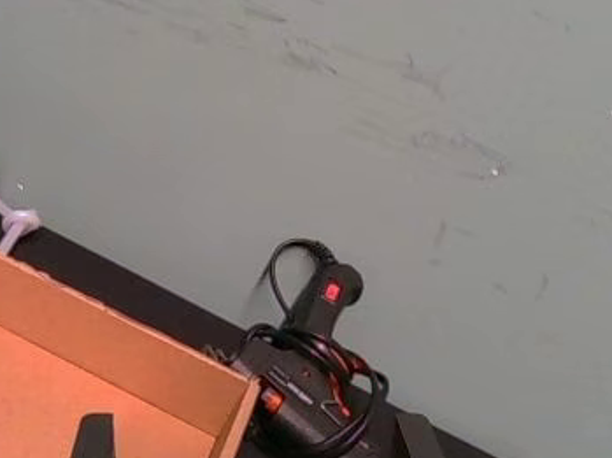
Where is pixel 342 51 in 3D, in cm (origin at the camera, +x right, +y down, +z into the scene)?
(1.9, -9.4, 37.2)

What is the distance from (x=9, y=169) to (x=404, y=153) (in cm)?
25.5

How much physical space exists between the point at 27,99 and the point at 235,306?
7.33 inches

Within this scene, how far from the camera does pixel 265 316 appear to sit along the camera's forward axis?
0.44 m

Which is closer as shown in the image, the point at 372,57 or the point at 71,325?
the point at 71,325

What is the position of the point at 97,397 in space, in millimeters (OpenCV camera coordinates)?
(-101, 81, 325)

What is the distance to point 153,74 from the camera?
0.40 m

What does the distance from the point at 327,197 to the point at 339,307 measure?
6.5 centimetres

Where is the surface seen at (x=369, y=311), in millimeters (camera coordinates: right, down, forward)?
(37, 49, 419)

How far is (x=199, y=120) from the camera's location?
1.315 feet

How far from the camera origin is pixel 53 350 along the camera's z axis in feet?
1.10

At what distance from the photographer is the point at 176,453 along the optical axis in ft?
1.04

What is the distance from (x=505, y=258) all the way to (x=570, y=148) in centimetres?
6.8

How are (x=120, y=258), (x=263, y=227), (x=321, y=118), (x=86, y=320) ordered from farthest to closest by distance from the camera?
(x=120, y=258)
(x=263, y=227)
(x=321, y=118)
(x=86, y=320)

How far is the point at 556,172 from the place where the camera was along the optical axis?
372mm

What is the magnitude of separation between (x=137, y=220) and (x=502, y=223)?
0.712 ft

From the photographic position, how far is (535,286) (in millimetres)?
395

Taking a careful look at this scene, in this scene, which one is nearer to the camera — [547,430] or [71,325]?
[71,325]

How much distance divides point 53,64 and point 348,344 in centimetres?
24.9

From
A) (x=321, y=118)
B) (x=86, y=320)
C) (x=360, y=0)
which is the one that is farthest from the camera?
(x=321, y=118)

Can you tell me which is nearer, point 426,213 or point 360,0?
point 360,0

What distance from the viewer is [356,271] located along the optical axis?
1.303 ft

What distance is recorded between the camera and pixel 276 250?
41.7 cm
